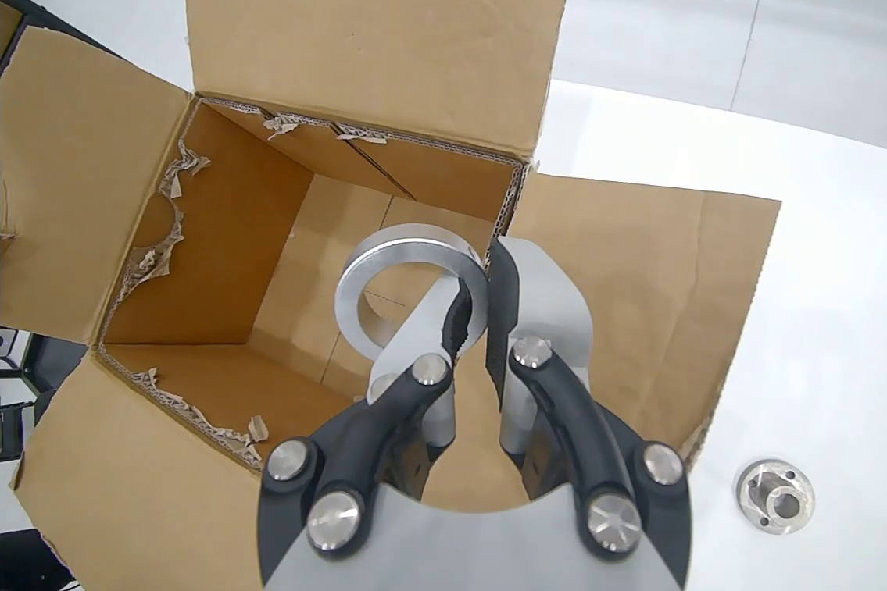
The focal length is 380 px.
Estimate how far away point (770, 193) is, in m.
0.328
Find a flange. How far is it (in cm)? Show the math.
Position in the image: (774, 488)
Edge pixels: (738, 478), (811, 515)
Apparent size = sqrt((811 - 738)^2 + (515 - 478)^2) = 82 px
Real size: about 6.0 cm
Depth = focal length * real size / apparent size = 380 * 6.0 / 82 = 27.8 cm
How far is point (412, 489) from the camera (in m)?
0.080
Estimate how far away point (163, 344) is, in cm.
34.7
